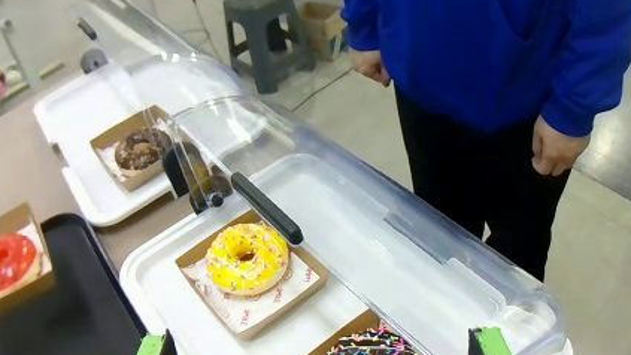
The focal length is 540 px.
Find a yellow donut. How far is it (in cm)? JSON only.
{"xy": [248, 257], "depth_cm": 60.8}
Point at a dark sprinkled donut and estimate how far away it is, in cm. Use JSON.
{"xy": [381, 351], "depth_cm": 48.3}
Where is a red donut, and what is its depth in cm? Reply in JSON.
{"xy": [6, 261], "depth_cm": 52.3}
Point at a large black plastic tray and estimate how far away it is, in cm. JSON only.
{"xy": [60, 354], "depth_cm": 55.6}
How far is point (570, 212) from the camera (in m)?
1.68
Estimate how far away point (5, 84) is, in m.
2.84
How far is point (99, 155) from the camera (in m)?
0.81
